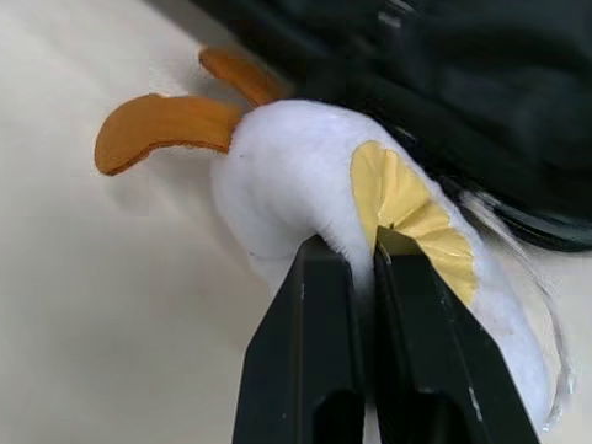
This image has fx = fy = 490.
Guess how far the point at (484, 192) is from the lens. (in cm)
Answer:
The depth of the point at (484, 192) is 14.0cm.
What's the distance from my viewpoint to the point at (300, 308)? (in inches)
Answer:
The camera is separated from the point at (300, 308) by 2.7in.
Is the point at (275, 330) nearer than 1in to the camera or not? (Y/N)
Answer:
N.
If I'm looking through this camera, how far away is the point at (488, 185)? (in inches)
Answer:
The camera sees the point at (488, 185) at a depth of 5.4in.
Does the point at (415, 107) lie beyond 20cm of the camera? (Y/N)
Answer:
N.
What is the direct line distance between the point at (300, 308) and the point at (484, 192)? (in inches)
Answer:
The actual distance between the point at (300, 308) and the point at (484, 192) is close to 3.6in.
